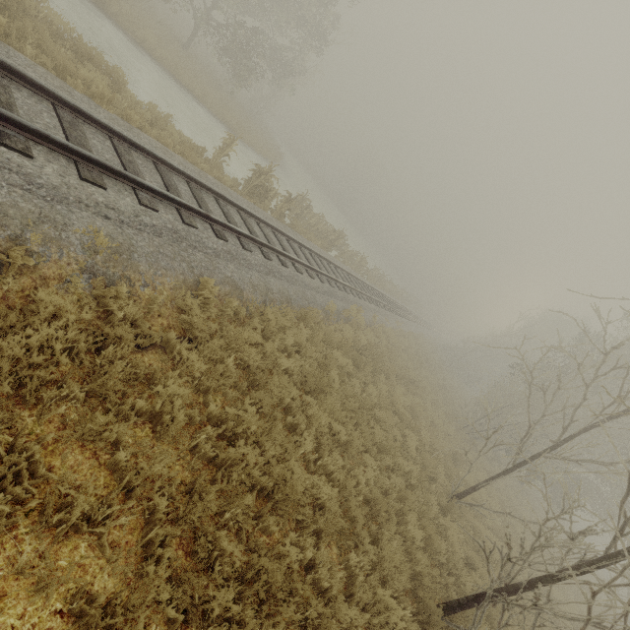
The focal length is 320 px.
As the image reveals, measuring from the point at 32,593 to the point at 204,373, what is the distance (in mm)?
2905

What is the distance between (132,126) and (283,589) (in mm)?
10305

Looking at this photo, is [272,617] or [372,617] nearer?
[272,617]

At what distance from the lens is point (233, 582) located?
3.73 meters

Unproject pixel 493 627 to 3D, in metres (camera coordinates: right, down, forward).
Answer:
(4.20, 7.34, 7.40)

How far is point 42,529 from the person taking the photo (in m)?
2.65

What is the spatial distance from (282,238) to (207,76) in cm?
2213

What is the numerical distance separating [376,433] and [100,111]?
10.3 meters

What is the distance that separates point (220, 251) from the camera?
7.50 meters

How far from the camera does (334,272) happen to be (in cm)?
1606

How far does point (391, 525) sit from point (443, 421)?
11124mm

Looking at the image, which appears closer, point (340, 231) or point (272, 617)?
point (272, 617)

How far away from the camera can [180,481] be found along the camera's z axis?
13.2 feet

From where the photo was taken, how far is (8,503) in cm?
249

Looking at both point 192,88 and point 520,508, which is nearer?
point 520,508

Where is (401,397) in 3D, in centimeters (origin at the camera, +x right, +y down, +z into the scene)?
(334, 319, 1222)

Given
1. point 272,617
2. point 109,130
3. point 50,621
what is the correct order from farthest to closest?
point 109,130 > point 272,617 > point 50,621

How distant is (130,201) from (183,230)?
3.66 feet

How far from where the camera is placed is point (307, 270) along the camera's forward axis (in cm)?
1217

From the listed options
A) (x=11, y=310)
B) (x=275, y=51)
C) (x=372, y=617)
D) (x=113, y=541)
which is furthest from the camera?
(x=275, y=51)

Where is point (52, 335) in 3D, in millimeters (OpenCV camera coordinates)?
(-2960, 228, 3555)

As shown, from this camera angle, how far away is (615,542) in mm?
5121
